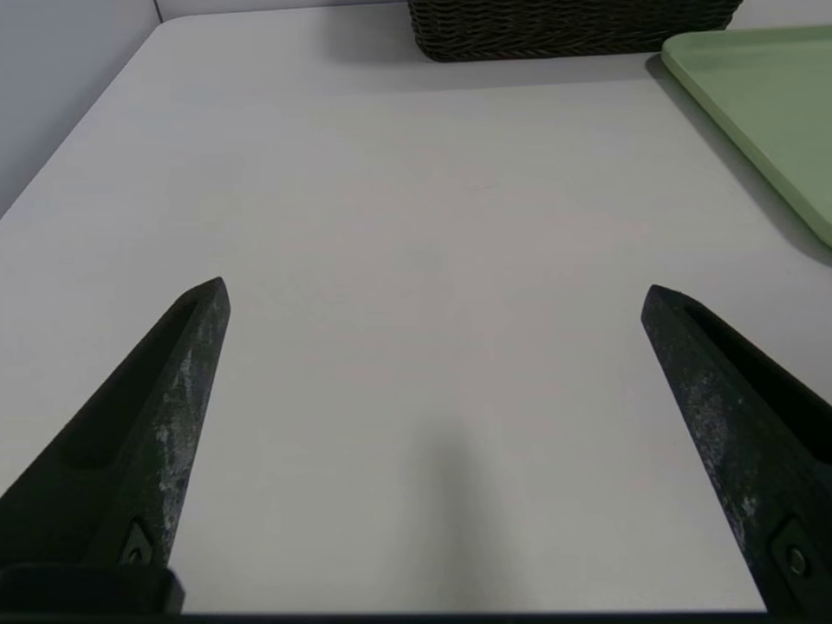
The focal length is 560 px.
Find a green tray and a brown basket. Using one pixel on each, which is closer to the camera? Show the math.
Green tray: pixel (821, 96), depth ≈ 36.0 cm
Brown basket: pixel (466, 29), depth ≈ 41.1 cm
Depths: 36.0 < 41.1
Closer to the camera: green tray
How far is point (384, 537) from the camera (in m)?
0.176
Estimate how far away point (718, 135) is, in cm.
33.7
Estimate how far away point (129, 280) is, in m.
0.272
